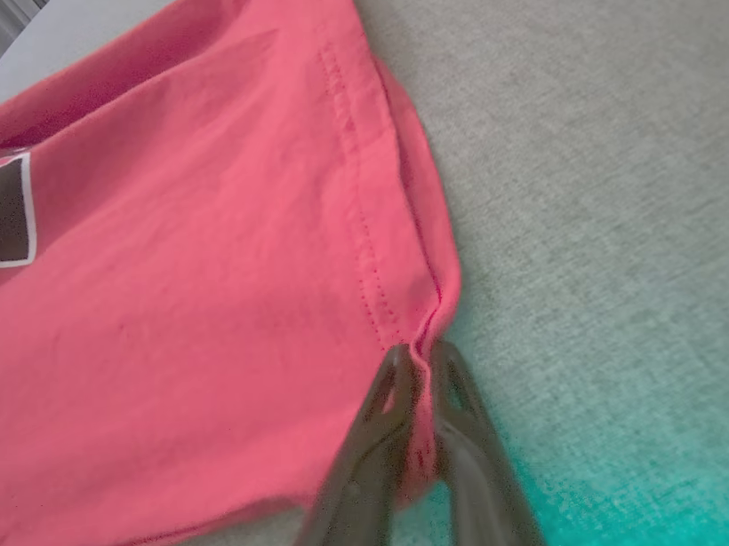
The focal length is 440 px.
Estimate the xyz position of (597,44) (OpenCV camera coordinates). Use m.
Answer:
(0.072, -0.071, 0.135)

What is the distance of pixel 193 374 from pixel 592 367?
0.094m

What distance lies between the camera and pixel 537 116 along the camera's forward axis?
0.127m

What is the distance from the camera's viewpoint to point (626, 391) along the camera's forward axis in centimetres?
7.9

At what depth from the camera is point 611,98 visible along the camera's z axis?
4.73 inches

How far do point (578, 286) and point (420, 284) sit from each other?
0.036 m

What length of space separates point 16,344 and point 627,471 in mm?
164

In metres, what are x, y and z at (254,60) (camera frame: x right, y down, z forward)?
(-0.044, -0.086, 0.195)

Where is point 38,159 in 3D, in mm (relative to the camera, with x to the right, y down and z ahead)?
(-119, -41, 178)

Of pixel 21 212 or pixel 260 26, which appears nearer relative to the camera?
pixel 21 212

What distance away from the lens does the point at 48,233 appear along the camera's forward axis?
17.5cm

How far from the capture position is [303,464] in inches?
3.60

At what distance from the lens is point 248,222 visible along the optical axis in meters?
0.133

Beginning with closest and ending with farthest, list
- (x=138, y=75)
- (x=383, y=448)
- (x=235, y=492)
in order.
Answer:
1. (x=383, y=448)
2. (x=235, y=492)
3. (x=138, y=75)

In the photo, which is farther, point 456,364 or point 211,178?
point 211,178

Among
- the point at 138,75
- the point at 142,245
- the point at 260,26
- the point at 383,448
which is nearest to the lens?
the point at 383,448

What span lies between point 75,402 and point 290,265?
6.8 centimetres

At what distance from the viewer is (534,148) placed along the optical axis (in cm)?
12.0

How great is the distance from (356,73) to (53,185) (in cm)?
11.9

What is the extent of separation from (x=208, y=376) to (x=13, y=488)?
5.7 cm

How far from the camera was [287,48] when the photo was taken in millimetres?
184

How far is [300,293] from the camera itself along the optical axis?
11.3 centimetres

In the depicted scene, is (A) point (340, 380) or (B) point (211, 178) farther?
(B) point (211, 178)
